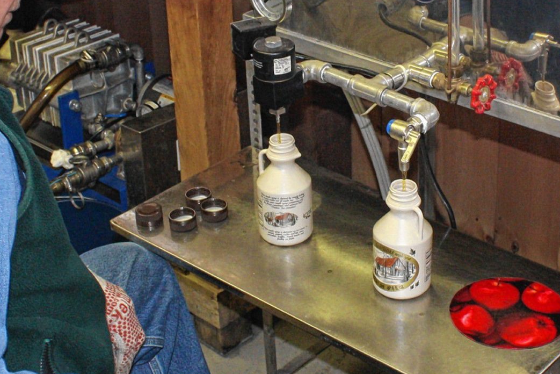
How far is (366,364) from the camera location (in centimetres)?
234

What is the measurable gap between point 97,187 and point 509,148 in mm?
957

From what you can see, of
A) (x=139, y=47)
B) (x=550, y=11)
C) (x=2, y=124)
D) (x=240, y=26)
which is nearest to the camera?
(x=2, y=124)

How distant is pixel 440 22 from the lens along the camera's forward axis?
1460 millimetres

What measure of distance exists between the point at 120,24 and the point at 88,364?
185 cm

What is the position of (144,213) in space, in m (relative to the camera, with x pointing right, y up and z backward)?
(-0.22, -0.04, -1.72)

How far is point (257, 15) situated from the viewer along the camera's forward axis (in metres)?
1.74

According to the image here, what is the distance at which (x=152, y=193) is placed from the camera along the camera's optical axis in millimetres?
2295

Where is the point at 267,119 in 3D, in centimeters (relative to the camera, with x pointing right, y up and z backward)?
(-3, 15, -233)

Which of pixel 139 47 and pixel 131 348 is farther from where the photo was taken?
pixel 139 47

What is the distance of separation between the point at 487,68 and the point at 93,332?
0.64 metres

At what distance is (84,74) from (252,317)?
0.68 m

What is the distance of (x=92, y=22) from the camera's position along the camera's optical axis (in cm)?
314

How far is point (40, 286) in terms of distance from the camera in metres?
1.28

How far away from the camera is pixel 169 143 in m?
2.28

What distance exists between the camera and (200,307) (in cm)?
237

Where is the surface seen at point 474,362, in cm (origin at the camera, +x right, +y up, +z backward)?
(26, -23, -139)

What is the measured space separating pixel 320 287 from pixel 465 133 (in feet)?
2.82

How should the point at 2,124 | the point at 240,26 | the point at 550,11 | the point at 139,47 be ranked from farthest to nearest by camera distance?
the point at 139,47 > the point at 240,26 > the point at 550,11 > the point at 2,124

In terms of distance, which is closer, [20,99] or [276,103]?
[276,103]

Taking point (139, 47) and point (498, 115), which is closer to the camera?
point (498, 115)

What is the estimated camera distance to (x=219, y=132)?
6.95 feet

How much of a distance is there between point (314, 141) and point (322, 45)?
2.62 ft
